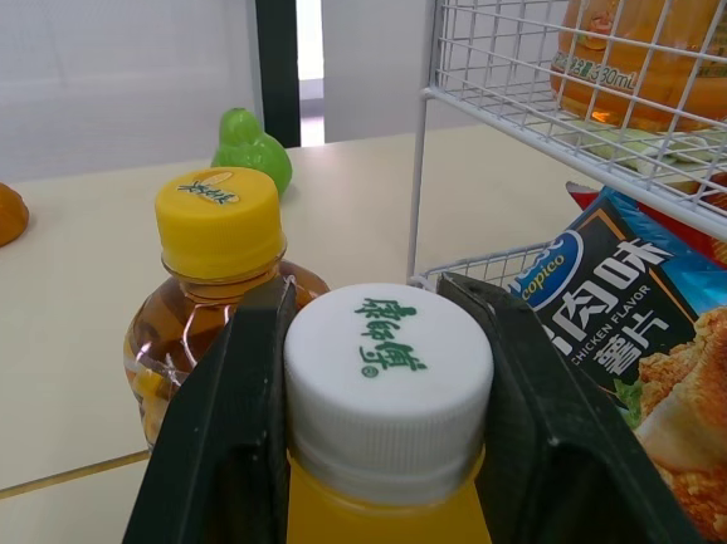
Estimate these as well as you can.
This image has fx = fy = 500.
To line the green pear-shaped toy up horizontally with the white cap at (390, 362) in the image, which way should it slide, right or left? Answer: Right.
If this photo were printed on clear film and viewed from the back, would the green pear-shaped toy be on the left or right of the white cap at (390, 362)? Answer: Right.
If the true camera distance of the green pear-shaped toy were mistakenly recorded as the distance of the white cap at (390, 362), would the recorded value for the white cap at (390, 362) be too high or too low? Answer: Too high.
